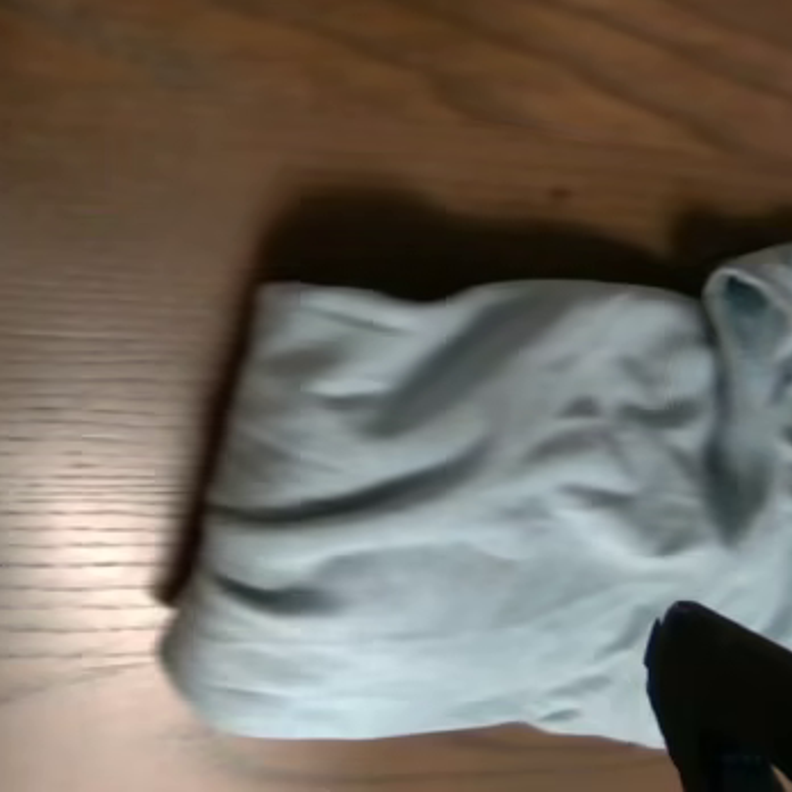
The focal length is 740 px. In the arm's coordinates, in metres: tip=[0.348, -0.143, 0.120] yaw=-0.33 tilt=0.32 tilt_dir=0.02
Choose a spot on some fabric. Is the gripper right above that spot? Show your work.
Fabric: pixel (535, 458)
Spot straight below the gripper: (167, 352)
Gap right in the picture: about 0.097 m
Gap up in the picture: about -0.027 m
Picture right, in the arm's axes = (cos(yaw), sin(yaw)) = (cos(-0.33), sin(-0.33)) = (0.946, -0.324)
Picture up, in the arm's axes = (-sin(yaw), cos(yaw)) = (0.324, 0.946)
Move = gap right * picture right + gap up * picture up = 0.097 * (0.946, -0.324) + (-0.027) * (0.324, 0.946) = (0.083, -0.057) m
Target = tip + move = (0.348, -0.143) + (0.083, -0.057) = (0.431, -0.200) m
Length of the move = sqrt(0.083^2 + (-0.057)^2) = 0.101 m
Lined up (within 0.02 m)? 0.101 >= 0.02, so no
